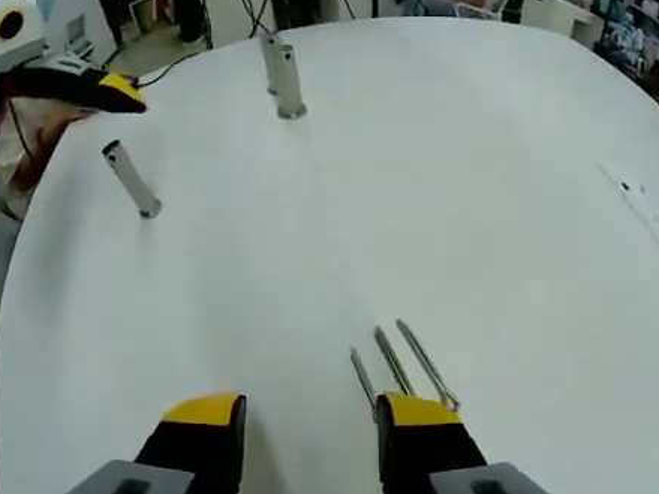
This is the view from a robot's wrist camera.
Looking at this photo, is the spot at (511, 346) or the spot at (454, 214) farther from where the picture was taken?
The spot at (454, 214).
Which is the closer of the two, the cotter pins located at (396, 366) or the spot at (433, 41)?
The cotter pins located at (396, 366) is in front.
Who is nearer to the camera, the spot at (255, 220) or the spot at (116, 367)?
The spot at (116, 367) is closer.
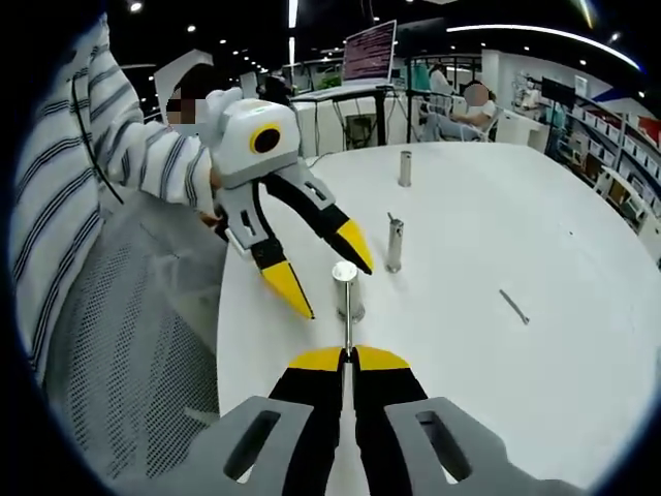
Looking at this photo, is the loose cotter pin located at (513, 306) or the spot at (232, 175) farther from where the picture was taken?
The loose cotter pin located at (513, 306).
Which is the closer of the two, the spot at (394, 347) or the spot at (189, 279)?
The spot at (394, 347) is in front.
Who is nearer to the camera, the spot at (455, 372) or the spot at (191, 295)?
The spot at (455, 372) is closer.
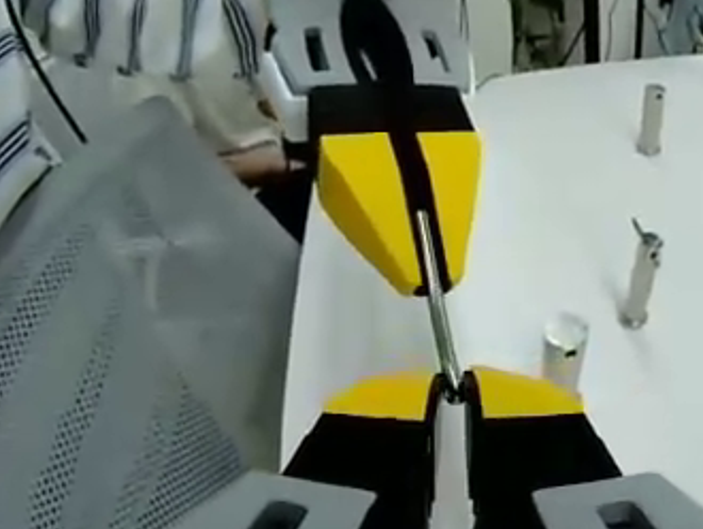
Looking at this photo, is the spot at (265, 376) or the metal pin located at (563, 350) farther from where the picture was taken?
The spot at (265, 376).
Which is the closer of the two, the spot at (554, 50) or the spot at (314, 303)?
The spot at (314, 303) is in front.
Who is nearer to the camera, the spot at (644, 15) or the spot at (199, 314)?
The spot at (199, 314) is closer.
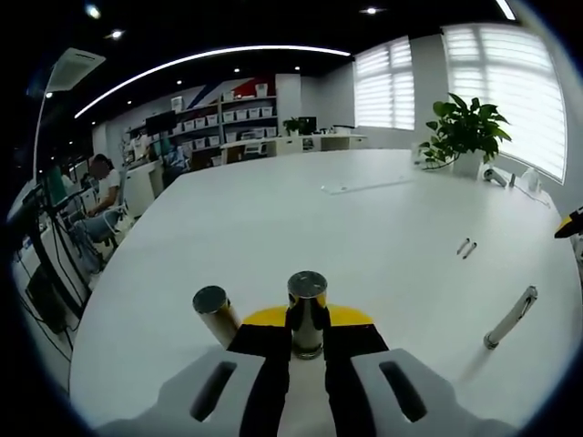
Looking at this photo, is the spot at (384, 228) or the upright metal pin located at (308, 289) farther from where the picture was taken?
The spot at (384, 228).
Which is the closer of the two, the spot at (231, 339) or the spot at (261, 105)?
The spot at (231, 339) is in front.
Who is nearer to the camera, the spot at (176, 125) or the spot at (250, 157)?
The spot at (176, 125) is closer.
